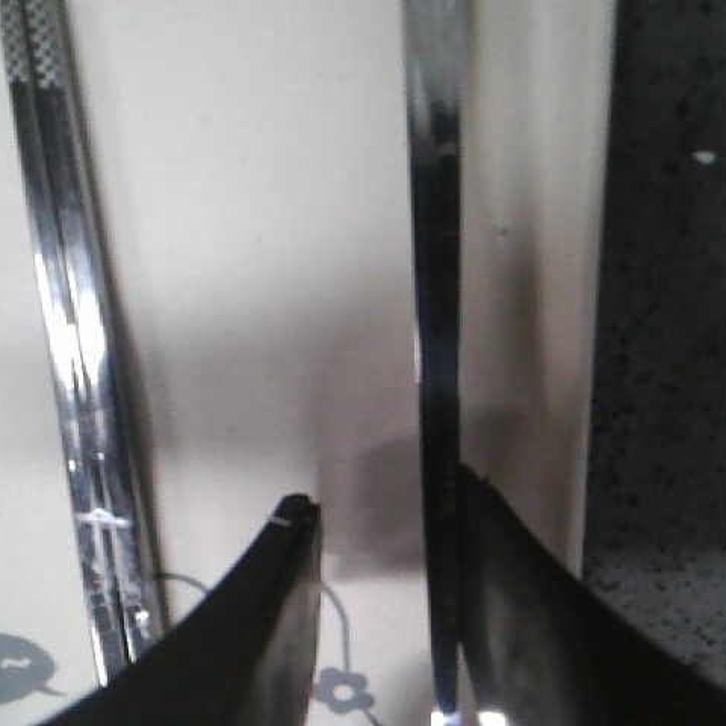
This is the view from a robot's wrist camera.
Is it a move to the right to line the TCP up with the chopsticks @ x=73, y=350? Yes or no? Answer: no
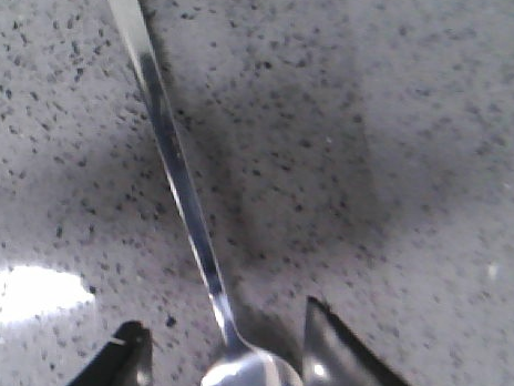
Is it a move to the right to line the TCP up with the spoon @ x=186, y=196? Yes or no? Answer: no
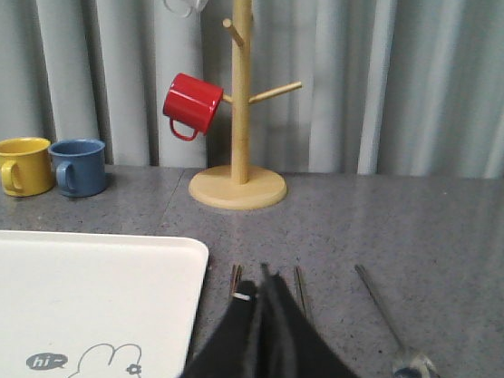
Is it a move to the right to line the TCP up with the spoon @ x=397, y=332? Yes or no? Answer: yes
